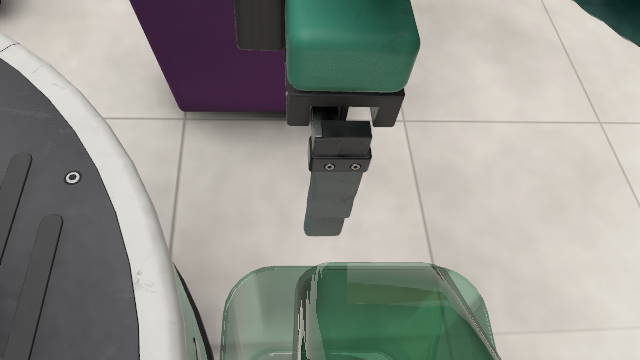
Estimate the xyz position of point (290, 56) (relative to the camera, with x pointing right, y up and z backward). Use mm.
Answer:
(-11, 44, -173)

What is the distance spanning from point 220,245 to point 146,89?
0.245 meters

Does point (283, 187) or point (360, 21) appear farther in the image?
point (283, 187)

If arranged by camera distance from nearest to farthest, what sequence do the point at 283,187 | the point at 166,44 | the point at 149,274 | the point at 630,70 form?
the point at 149,274
the point at 166,44
the point at 283,187
the point at 630,70

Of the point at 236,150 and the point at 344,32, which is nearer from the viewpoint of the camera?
the point at 344,32

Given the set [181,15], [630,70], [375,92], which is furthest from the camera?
[630,70]

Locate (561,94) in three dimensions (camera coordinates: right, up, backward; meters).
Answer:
(0.345, 0.122, -0.688)

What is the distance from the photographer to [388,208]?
55.9cm

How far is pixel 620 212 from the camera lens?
58.7 centimetres

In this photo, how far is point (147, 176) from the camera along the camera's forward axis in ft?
1.812

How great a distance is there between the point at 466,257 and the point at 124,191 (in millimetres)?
403

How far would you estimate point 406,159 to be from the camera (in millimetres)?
600

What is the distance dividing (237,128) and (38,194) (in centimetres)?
37.9

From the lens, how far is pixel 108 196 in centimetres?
23.4

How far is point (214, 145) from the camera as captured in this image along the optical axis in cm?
58.4

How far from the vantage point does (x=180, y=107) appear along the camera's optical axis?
23.36 inches

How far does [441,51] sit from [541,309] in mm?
389

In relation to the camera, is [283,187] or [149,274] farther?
[283,187]

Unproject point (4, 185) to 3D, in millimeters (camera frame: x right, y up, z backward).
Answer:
(-151, -3, -230)

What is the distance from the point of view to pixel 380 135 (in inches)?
24.27

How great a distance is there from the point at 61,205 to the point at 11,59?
0.108 metres

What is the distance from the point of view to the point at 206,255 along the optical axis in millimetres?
508

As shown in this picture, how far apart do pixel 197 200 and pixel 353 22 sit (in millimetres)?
409
